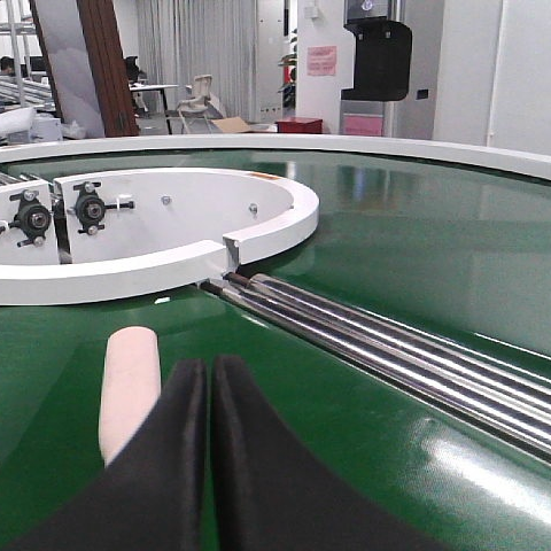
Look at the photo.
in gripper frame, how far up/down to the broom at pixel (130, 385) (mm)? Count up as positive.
-136
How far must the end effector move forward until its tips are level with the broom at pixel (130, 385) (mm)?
207
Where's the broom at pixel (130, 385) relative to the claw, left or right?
left
